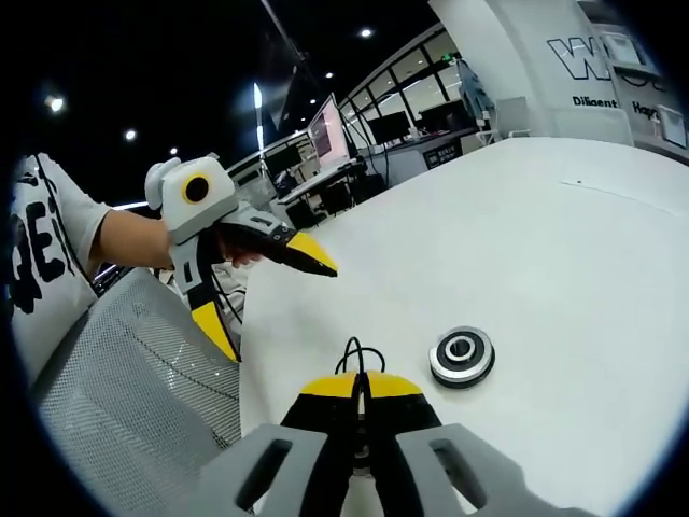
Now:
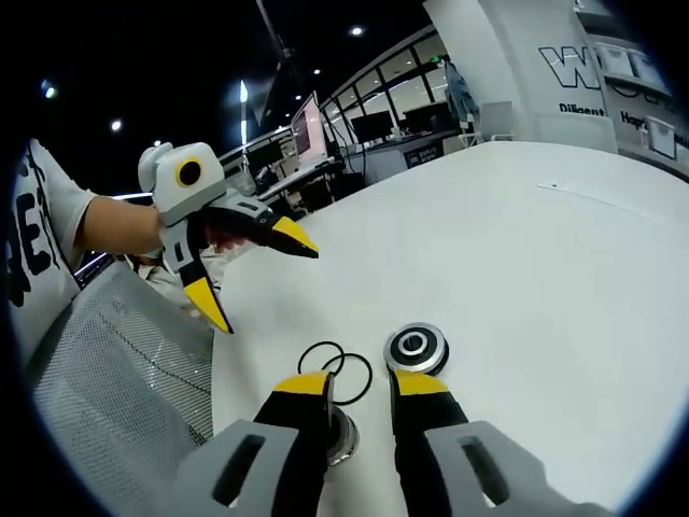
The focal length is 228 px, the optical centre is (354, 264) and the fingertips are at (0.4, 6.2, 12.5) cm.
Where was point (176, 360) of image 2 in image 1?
[196, 362]
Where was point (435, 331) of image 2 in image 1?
[481, 335]
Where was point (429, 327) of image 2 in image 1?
[475, 331]
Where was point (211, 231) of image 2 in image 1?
[225, 245]
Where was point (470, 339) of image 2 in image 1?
[515, 343]
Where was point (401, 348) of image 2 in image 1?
[447, 353]
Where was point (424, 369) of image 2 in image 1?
[471, 375]
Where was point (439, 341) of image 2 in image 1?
[486, 346]
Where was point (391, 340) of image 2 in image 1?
[437, 345]
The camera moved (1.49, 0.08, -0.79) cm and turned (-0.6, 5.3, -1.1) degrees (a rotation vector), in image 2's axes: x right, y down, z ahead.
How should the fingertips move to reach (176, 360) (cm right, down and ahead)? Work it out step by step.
In image 1: (196, 362)
Lens distortion: too large to triangulate
Depth by eye ≈ 18.8 cm
Right of the camera ≈ -20.9 cm
Down from the camera ≈ 11.3 cm
From the fingertips = (right, down, depth) - fingertips = (-20.9, 11.3, 18.8) - (0.4, 6.2, 12.5) = (-21.3, 5.1, 6.3) cm
Between the fingers? no
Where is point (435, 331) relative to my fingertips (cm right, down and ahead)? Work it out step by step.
In image 1: (481, 335)
Lens distortion: too large to triangulate
Depth by eye ≈ 14.0 cm
Right of the camera ≈ 5.4 cm
Down from the camera ≈ 4.4 cm
From the fingertips = (right, down, depth) - fingertips = (5.4, 4.4, 14.0) - (0.4, 6.2, 12.5) = (5.0, -1.8, 1.5) cm
Between the fingers? maybe
